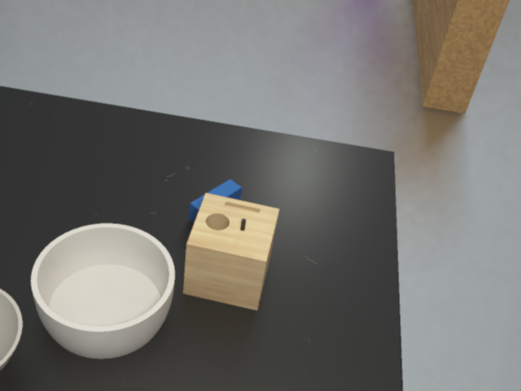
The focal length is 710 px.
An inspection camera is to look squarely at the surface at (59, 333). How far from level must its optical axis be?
5°
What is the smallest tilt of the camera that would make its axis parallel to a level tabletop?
43°
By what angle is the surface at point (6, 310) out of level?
67°
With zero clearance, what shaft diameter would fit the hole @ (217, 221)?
22 millimetres
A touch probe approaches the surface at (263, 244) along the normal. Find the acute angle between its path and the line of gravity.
0°
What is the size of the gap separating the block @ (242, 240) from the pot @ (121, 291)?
12 millimetres
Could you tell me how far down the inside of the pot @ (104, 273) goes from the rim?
46 millimetres
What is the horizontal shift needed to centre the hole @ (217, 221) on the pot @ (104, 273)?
111 millimetres
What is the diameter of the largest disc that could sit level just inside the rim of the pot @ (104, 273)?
114 millimetres
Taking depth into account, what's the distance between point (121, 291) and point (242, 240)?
127 millimetres
